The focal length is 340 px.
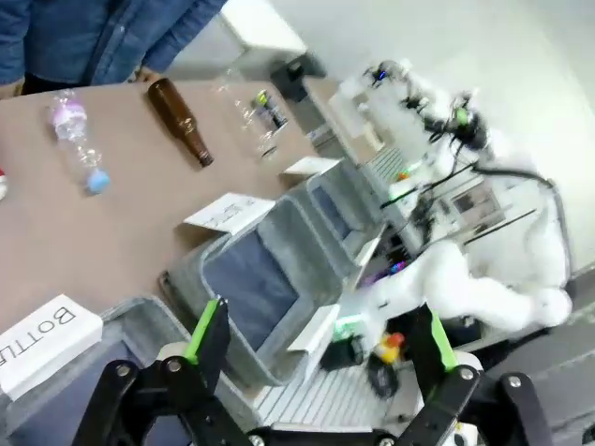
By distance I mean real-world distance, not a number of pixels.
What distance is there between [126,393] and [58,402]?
0.32 meters

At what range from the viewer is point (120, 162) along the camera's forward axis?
50.7 cm

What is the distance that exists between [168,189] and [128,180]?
71 mm

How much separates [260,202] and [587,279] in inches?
150.70

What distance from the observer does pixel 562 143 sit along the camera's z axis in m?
2.38

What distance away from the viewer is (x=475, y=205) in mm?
2497

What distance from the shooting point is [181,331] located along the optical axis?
0.35m

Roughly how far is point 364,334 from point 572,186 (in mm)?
2949

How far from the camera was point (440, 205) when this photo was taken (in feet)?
8.53

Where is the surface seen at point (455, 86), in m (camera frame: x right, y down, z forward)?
(1.448, -1.275, 2.720)

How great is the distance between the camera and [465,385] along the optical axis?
84 mm

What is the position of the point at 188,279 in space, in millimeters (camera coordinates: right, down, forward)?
(-142, 73, 422)

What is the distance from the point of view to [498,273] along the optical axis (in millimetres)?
3135

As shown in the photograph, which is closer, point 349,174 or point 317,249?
point 317,249

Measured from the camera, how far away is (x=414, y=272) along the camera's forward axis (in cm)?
84.1

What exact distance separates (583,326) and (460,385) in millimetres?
3572

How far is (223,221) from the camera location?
0.50 metres

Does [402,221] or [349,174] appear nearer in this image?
[349,174]

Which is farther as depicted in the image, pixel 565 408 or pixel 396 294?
pixel 565 408

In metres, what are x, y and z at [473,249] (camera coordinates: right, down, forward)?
(1.831, 0.261, 3.187)

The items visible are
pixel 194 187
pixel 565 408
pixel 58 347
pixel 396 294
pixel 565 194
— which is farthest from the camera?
pixel 565 194

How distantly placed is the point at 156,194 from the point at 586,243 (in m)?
3.78

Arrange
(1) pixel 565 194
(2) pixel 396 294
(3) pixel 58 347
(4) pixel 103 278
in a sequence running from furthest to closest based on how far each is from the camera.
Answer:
(1) pixel 565 194, (2) pixel 396 294, (4) pixel 103 278, (3) pixel 58 347
